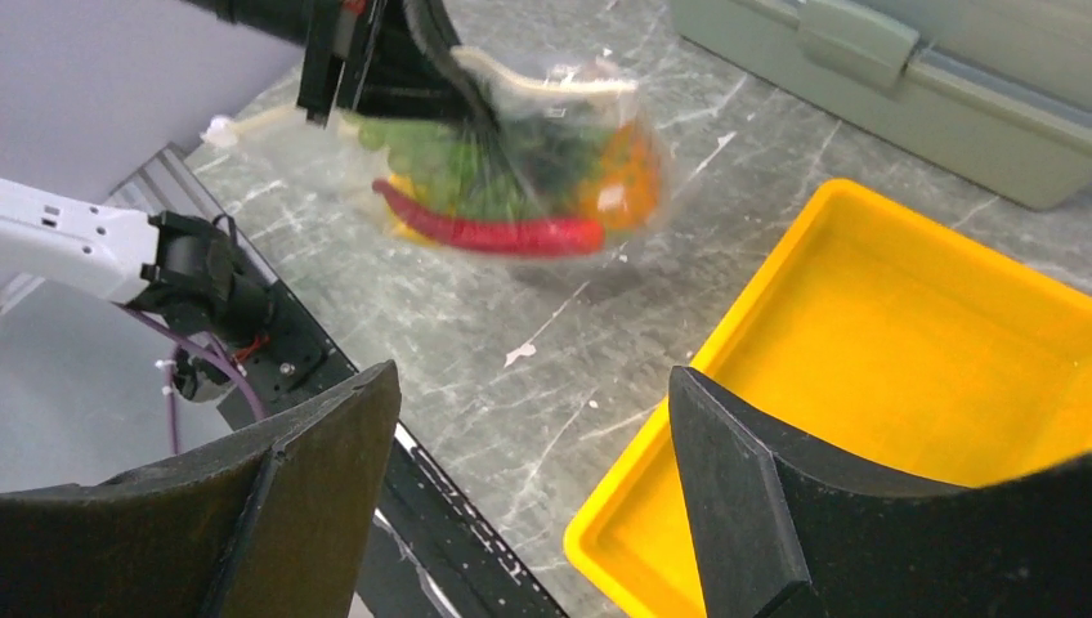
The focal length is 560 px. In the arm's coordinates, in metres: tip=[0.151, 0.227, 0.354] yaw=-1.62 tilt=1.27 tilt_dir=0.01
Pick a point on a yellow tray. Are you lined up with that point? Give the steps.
Yellow tray: at (896, 340)
Spot straight below the gripper: (632, 481)
Gap right in the image ≈ 0.222 m
Gap up in the image ≈ 0.111 m
Image right, in the arm's axes = (cos(yaw), sin(yaw)) = (cos(-1.62), sin(-1.62)) = (-0.049, -0.999)
Image up, in the arm's axes = (-sin(yaw), cos(yaw)) = (0.999, -0.049)
Move = gap right * image right + gap up * image up = 0.222 * (-0.049, -0.999) + 0.111 * (0.999, -0.049) = (0.100, -0.227) m
Target = tip + move = (0.151, 0.227) + (0.100, -0.227) = (0.251, 0.000) m
Distance to move = sqrt(0.100^2 + (-0.227)^2) = 0.248 m
Lined up (within 0.02 m)? 0.248 >= 0.02, so no
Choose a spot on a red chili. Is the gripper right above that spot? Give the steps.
Red chili: at (559, 237)
Spot straight below the gripper: (632, 481)
Gap right in the image ≈ -0.029 m
Gap up in the image ≈ 0.143 m
Image right, in the arm's axes = (cos(yaw), sin(yaw)) = (cos(-1.62), sin(-1.62)) = (-0.049, -0.999)
Image up, in the arm's axes = (-sin(yaw), cos(yaw)) = (0.999, -0.049)
Move = gap right * image right + gap up * image up = -0.029 * (-0.049, -0.999) + 0.143 * (0.999, -0.049) = (0.144, 0.022) m
Target = tip + move = (0.151, 0.227) + (0.144, 0.022) = (0.295, 0.249) m
Distance to move = sqrt(0.144^2 + 0.022^2) = 0.146 m
Lined up (within 0.02 m)? 0.146 >= 0.02, so no
